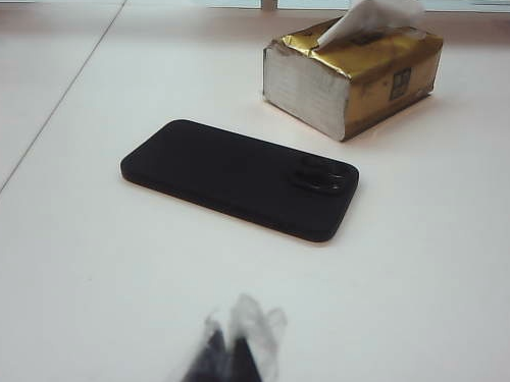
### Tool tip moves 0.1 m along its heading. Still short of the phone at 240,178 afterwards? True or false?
True.

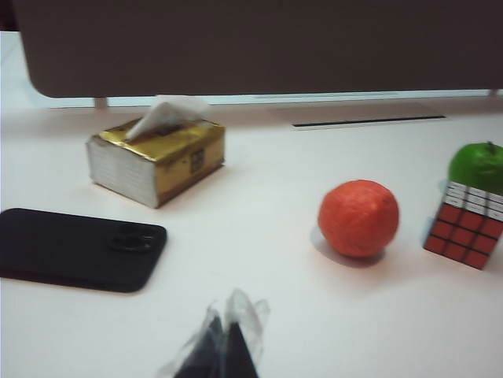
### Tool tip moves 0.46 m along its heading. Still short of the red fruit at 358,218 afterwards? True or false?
False.

